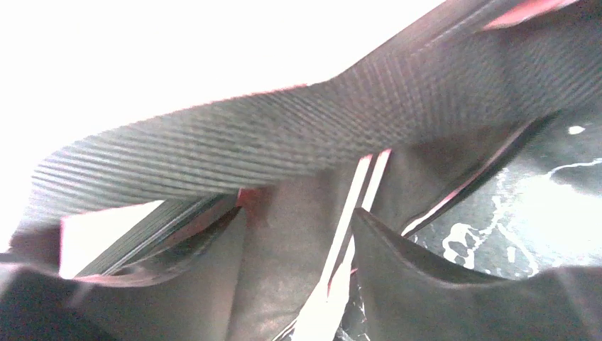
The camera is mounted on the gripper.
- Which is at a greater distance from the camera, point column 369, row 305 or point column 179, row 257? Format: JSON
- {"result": "point column 369, row 305"}
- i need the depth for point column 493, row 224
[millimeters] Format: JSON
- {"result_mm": 214}
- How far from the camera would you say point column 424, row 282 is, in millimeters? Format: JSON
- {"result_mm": 62}
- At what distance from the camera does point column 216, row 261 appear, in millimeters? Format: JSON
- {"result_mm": 99}
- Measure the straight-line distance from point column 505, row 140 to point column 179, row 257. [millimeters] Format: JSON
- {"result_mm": 209}
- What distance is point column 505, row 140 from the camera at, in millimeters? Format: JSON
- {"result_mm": 200}
